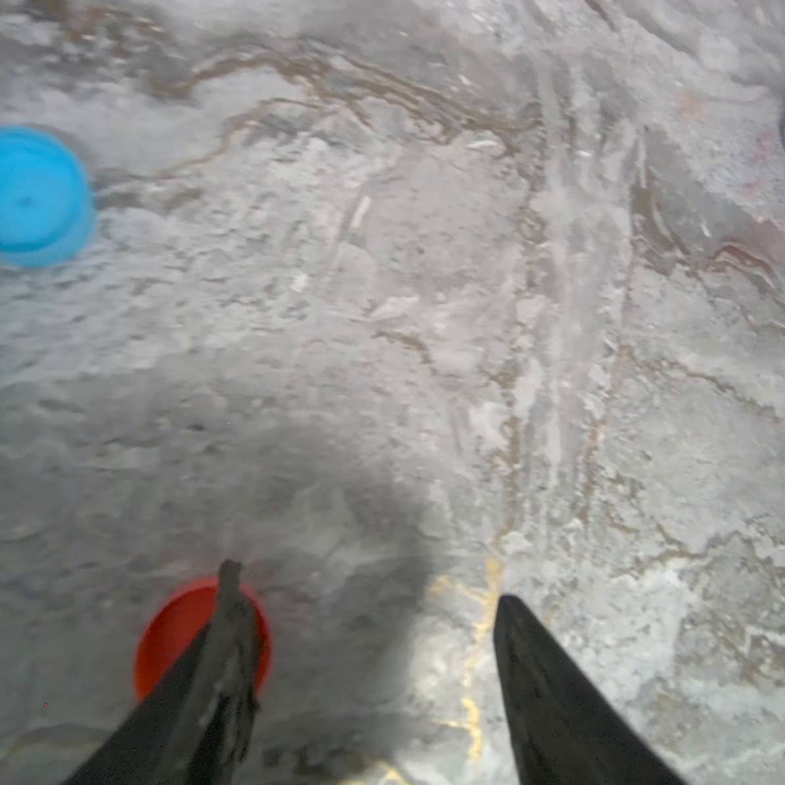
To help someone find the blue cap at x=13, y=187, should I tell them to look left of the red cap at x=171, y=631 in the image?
yes
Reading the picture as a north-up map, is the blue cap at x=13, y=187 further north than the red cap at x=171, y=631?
yes
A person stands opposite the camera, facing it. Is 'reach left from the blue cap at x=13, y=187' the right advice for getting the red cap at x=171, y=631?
yes
